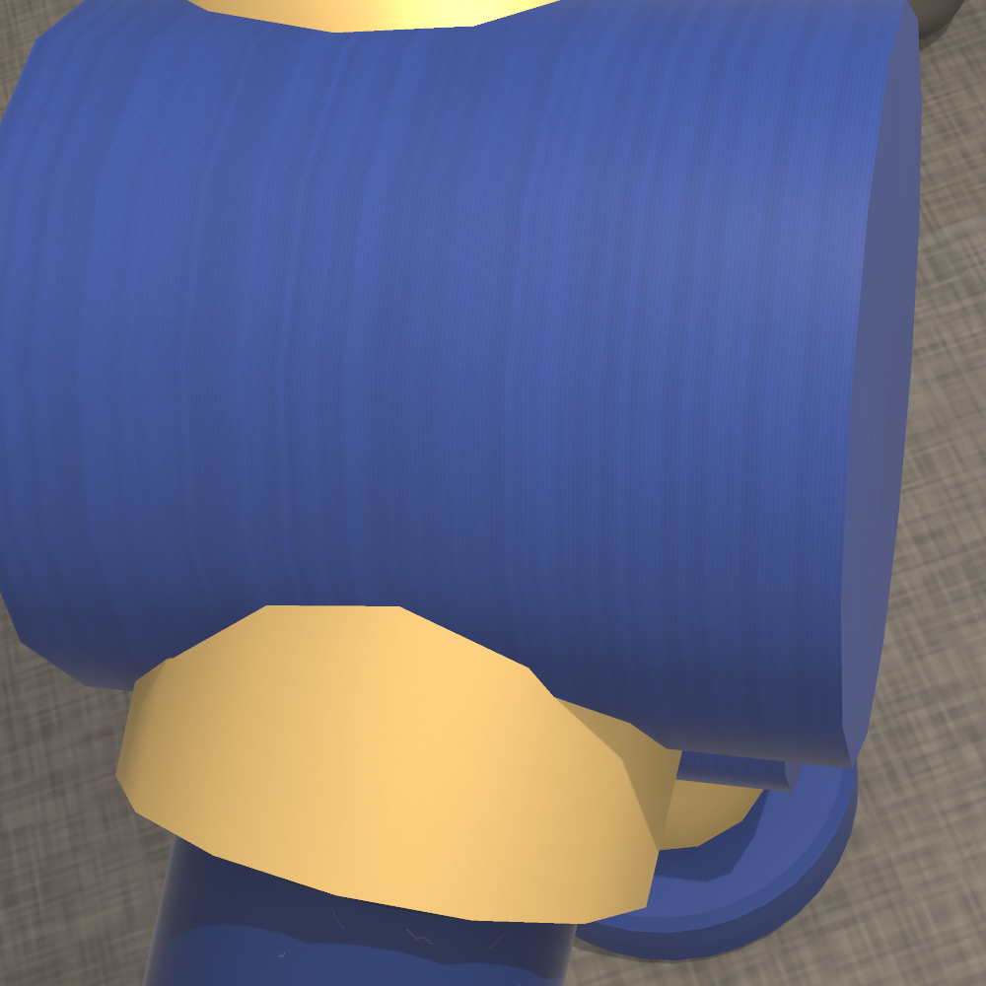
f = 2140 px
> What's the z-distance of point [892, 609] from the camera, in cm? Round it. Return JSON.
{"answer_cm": 83}
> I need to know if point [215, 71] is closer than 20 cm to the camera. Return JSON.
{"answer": false}
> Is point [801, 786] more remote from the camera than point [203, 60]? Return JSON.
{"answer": true}
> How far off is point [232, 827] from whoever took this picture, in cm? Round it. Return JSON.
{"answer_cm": 28}
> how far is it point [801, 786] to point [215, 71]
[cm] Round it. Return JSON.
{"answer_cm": 52}
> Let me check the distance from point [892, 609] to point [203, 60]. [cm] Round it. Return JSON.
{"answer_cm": 59}
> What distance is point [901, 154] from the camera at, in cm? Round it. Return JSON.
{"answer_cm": 29}
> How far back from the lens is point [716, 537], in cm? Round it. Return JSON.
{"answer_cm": 25}
